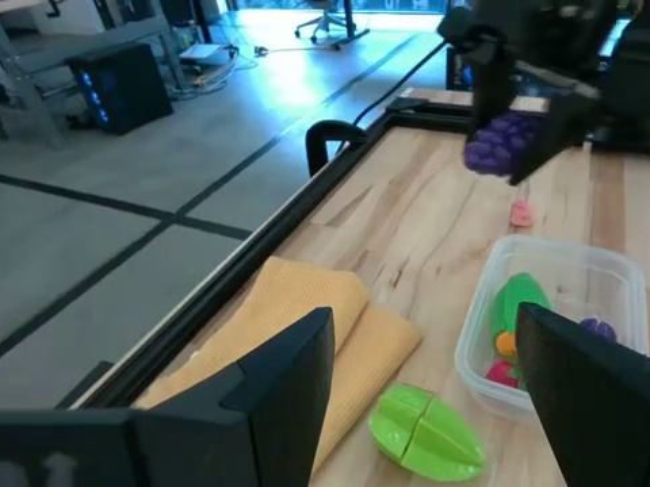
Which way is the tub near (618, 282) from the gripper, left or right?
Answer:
right
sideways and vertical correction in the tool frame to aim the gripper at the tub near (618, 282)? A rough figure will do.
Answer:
0.19 metres right, then 0.10 metres down
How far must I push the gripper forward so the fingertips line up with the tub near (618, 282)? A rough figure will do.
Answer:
0.25 metres
